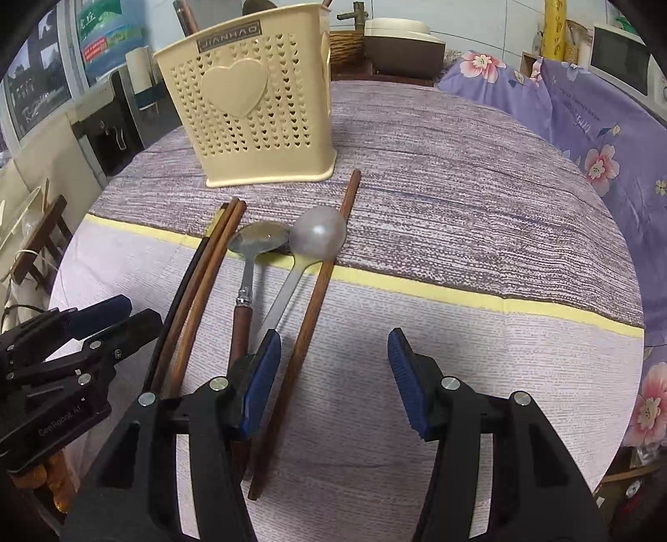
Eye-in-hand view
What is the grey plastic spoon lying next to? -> It lies between the wooden-handled metal spoon and a brown chopstick.
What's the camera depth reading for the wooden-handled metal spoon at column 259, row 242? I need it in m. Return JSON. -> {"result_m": 0.162}
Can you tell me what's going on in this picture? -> A black gripper with blue tips is held over a cloth-covered round table where spoons and chopsticks lie in front of a plastic basket.
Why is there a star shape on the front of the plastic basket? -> It's a heart, not a star.
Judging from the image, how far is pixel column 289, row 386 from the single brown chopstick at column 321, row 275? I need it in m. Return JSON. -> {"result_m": 0.067}
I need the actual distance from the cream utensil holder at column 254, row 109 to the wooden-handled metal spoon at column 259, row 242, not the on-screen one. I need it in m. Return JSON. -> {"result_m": 0.109}
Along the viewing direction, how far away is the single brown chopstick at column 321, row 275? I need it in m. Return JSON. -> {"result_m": 0.152}
